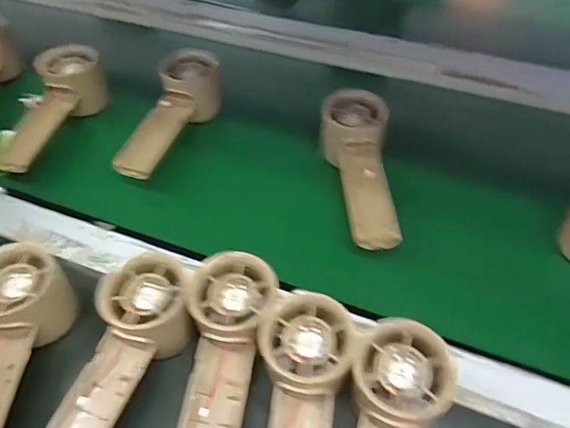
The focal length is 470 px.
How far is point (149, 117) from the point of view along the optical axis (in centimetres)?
45.1

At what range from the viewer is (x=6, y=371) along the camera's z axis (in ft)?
1.011

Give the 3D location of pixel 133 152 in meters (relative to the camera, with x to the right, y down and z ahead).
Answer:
(-0.138, -0.056, 0.427)

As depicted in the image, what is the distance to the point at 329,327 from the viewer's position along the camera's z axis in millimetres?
291

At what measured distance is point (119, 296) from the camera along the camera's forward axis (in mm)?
311

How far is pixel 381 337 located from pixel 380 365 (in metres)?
0.017

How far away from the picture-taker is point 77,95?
0.481 meters

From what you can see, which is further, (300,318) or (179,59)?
(179,59)

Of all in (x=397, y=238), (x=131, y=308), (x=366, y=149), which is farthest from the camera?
(x=366, y=149)

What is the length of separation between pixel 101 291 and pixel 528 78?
639 millimetres

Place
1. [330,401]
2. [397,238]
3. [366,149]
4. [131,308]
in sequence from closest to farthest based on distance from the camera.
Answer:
[330,401], [131,308], [397,238], [366,149]

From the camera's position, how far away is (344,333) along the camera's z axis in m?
0.289

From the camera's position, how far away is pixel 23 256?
12.83 inches

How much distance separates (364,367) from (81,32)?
4.266 feet

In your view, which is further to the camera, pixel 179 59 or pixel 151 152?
pixel 179 59

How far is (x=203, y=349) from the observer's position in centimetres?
30.2

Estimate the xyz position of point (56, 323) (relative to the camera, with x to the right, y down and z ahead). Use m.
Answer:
(-0.162, 0.077, 0.332)

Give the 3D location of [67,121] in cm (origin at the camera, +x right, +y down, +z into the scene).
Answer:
(-22.9, -9.8, 49.4)

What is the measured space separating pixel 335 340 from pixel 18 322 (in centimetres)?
20.8

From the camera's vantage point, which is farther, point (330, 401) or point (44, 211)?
point (44, 211)

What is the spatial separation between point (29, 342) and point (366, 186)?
0.275 metres

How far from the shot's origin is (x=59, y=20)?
1264 millimetres

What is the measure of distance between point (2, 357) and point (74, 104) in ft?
0.886
